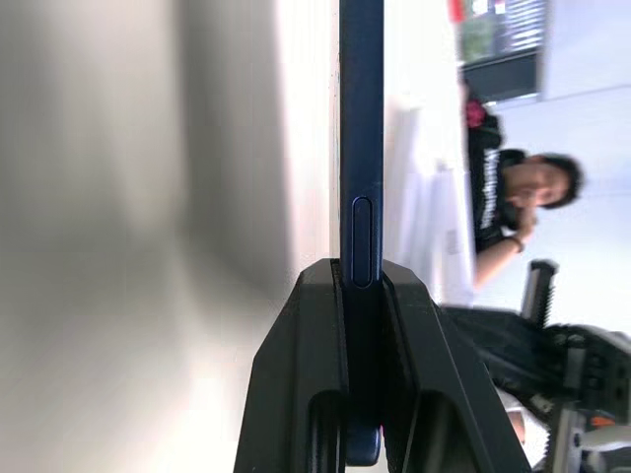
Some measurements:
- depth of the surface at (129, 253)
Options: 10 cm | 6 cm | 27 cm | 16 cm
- 10 cm
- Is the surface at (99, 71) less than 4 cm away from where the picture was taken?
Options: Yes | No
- No
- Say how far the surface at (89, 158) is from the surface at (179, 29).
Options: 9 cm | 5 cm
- 5 cm
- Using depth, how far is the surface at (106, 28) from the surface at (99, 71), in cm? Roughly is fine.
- 1 cm
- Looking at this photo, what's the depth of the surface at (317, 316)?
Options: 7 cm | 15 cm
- 7 cm
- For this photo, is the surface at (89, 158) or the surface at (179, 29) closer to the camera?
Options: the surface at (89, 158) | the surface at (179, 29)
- the surface at (89, 158)
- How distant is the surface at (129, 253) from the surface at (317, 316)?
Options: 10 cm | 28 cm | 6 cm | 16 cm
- 6 cm
